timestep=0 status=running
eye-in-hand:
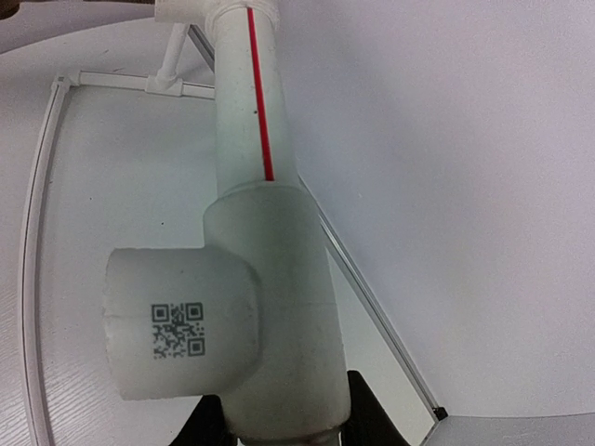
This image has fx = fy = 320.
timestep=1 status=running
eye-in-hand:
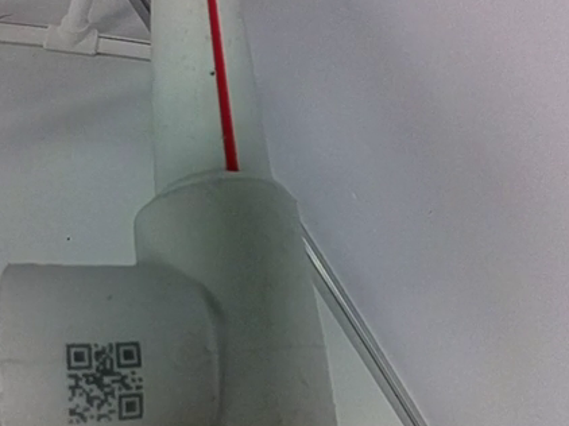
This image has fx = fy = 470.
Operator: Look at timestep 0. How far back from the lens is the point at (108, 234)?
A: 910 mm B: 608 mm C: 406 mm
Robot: C
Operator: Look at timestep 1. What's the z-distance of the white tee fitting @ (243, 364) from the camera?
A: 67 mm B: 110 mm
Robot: A
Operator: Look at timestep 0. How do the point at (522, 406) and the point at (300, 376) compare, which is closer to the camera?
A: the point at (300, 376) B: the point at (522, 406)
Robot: A
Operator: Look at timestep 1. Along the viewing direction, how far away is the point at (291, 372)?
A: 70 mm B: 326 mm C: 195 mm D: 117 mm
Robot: A
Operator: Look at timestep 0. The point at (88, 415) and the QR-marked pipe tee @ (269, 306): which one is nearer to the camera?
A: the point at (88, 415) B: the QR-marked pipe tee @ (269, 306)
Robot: B
